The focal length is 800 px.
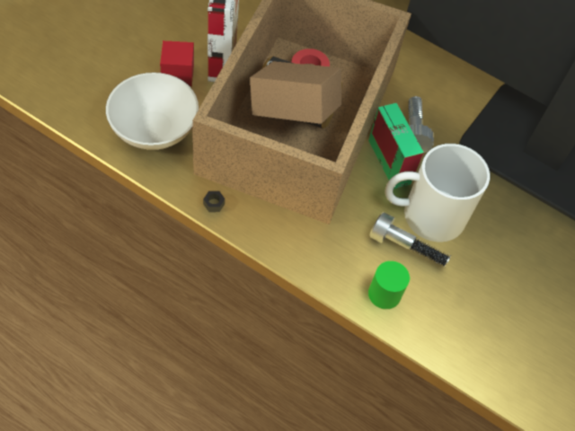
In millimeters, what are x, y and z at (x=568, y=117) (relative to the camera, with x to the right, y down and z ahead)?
(368, -129, 1064)

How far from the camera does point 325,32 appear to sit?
1.20 meters

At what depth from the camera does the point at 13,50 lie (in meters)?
1.19

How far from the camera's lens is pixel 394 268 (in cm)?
99.0

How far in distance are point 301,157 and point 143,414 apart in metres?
0.81

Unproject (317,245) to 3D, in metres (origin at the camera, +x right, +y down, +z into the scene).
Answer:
(0.040, 0.040, 1.057)

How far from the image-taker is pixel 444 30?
112.2cm

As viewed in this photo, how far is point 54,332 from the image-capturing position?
1.64 m

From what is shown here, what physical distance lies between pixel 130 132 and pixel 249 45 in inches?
8.18

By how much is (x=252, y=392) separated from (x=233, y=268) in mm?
288

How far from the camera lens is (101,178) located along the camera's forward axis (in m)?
1.85

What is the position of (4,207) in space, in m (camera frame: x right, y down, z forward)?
(-0.645, -0.017, 1.787)

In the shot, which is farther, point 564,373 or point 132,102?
point 132,102

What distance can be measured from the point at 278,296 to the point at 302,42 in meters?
0.67

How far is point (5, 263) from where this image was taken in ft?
5.63

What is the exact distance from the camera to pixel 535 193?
1.12m

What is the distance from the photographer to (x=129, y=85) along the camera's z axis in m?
1.13

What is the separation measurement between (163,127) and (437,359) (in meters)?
0.49

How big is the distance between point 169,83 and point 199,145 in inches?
5.94
